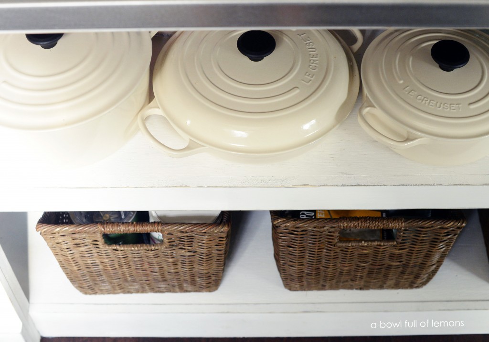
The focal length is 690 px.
Any idea how far the pot side handle at (382,136) is from the spot at (224,291)?
0.485 m

Would you say the white container in basket at (181,219) or the dutch oven lid at (256,87) is farther from the camera?
the white container in basket

what is distance of the pot side handle at (382,136) to the camera
0.989 m

what is distance of the wicker storage basket at (142,260) to the camera
1.212 m

Please tell me the depth of the spot at (224,291) as seen from the camera.
1.308 m

depth from camera for the spot at (400,102)
0.967 m

